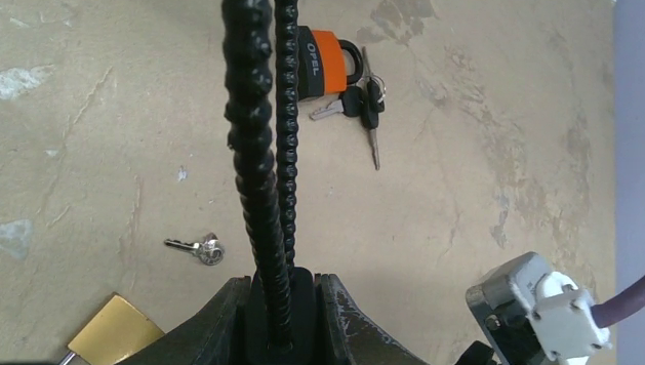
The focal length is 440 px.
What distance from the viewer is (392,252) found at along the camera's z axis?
1.138 ft

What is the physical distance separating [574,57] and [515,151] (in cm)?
24.8

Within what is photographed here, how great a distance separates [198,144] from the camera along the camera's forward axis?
0.25 m

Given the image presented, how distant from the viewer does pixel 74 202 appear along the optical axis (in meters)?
0.20

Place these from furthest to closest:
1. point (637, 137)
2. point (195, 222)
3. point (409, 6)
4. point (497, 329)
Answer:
point (637, 137), point (409, 6), point (195, 222), point (497, 329)

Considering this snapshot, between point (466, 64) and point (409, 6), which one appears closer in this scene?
point (409, 6)

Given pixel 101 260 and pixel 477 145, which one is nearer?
pixel 101 260

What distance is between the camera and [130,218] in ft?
0.72

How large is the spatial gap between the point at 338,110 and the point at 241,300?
226mm

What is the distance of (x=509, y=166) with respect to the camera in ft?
1.58

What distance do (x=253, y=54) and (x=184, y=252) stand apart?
0.643ft

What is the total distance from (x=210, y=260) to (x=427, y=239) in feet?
0.66

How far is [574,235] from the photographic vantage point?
581 millimetres

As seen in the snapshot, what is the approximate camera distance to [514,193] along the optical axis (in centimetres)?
48.4

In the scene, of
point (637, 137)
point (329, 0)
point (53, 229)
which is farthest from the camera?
point (637, 137)

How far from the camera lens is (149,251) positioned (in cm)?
22.5

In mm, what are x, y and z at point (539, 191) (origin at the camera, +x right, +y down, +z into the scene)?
(257, 11, 527)

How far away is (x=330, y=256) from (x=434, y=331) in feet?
0.44

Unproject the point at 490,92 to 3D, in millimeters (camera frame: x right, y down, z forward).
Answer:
(177, -94, 474)

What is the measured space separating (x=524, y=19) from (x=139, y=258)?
52.2 centimetres

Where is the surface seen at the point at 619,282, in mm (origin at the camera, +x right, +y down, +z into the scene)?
(461, 155, 682)

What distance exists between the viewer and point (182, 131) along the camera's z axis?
0.24 metres

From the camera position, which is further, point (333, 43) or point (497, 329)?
point (333, 43)
